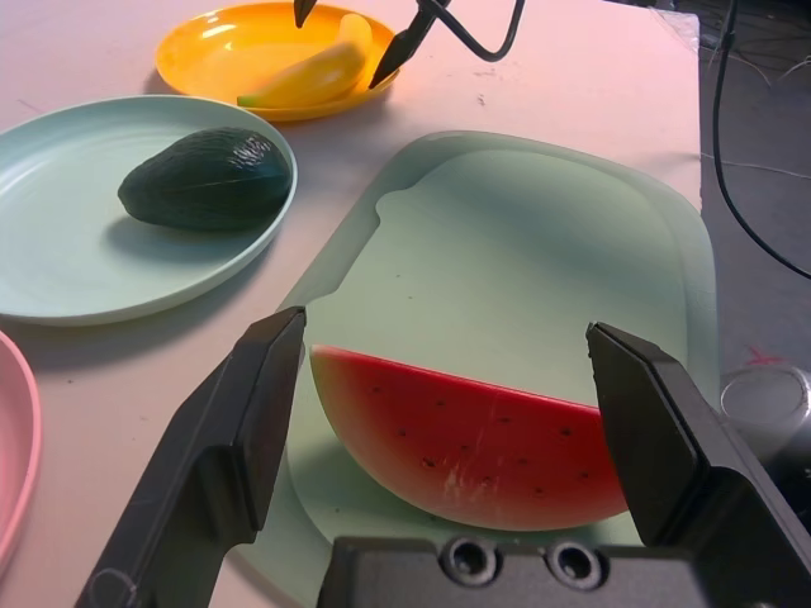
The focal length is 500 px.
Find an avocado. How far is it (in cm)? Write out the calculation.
Pixel: (221, 177)
Edge pixels: (205, 129), (205, 229)
Size in the image = 229 − 129 = 100 px
Real size ≈ 5.6 cm
Depth = focal length × real size / size in the image = 500 × 5.6 / 100 = 28.0 cm
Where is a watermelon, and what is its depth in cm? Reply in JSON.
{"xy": [483, 455], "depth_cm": 16.3}
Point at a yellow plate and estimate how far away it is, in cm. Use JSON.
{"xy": [223, 53], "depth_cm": 43.2}
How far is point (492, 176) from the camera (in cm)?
33.6
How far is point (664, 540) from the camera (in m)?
0.087
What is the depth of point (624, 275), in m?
0.276
